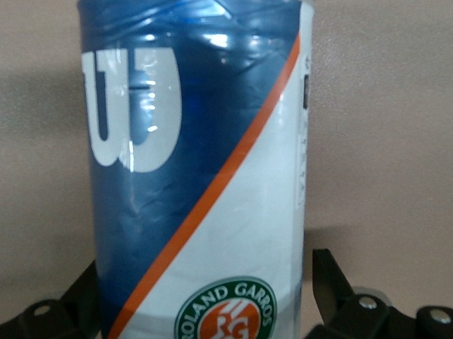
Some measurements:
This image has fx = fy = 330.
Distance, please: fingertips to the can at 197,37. 11.8 centimeters.
